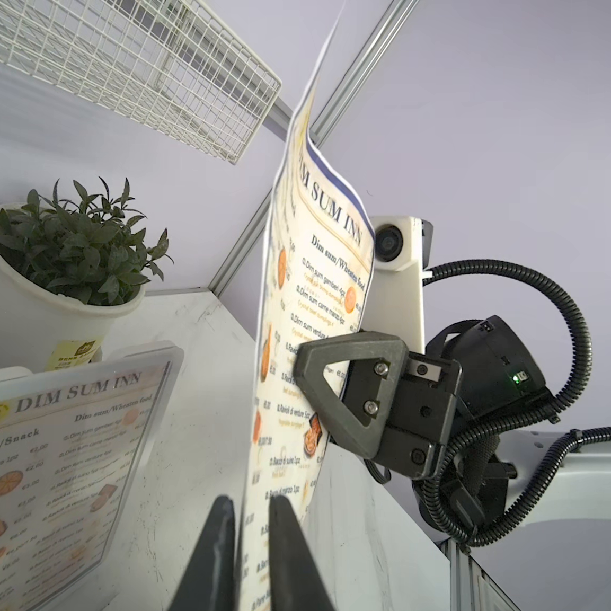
Input: fingertips to the white rack @ [150, 58], full move in tool frame pls
I need it in centimeters.
Output: 11.7 left, then 14.5 up, then 40.6 forward
